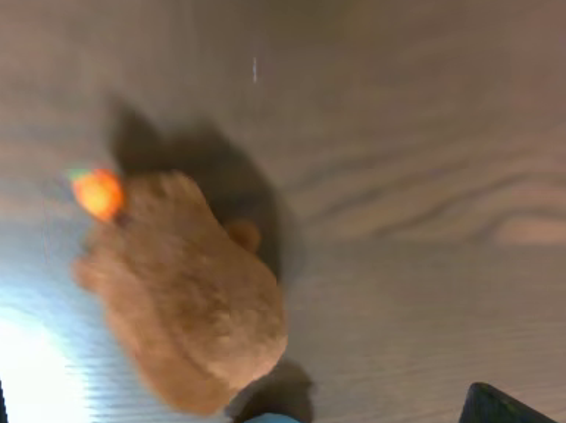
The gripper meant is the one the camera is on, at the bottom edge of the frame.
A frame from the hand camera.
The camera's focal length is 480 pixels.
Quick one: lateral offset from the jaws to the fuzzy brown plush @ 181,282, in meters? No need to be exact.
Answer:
Estimate: 0.02 meters to the left.
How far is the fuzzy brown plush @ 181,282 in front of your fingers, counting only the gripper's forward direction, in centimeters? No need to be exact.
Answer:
Approx. 10 centimeters.
